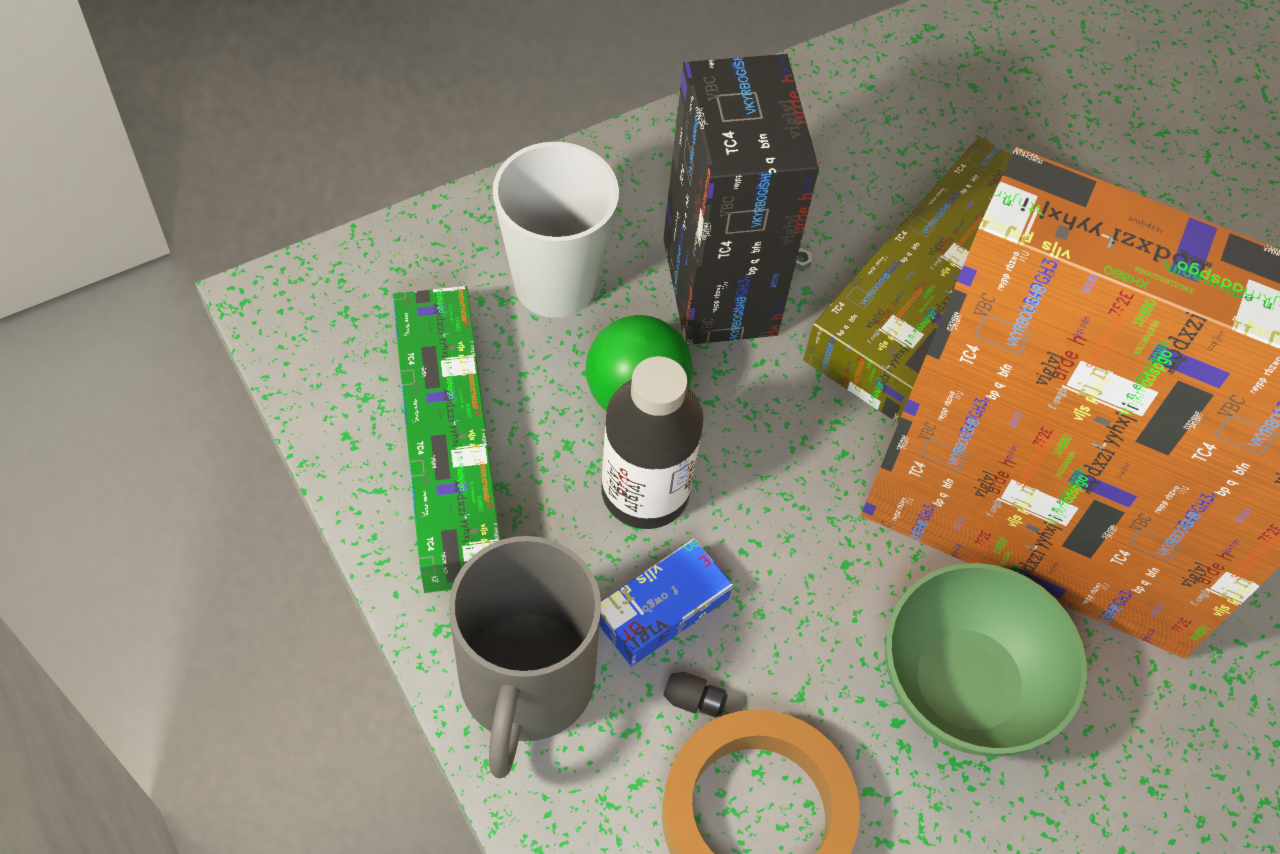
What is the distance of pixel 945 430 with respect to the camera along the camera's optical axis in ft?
2.63

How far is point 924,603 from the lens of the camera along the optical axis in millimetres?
864

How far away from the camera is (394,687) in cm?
179.1

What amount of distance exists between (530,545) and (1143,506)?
322 mm

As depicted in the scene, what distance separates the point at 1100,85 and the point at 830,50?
20.3cm

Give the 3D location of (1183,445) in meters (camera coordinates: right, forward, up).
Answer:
(0.265, 0.722, -0.009)

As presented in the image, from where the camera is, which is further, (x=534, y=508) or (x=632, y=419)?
(x=534, y=508)

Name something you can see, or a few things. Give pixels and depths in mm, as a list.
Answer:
- plug [695, 694]: 832 mm

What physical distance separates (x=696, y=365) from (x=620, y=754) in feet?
0.87

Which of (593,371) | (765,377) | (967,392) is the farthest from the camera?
(765,377)

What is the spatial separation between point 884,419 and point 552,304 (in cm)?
22.6

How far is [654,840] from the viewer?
0.81m

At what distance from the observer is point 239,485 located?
191.4 cm

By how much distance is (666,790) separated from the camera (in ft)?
2.62

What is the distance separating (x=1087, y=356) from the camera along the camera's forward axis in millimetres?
701

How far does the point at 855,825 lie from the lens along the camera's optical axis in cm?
79.6

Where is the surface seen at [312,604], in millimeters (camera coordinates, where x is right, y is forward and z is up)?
(-406, 1838, -220)
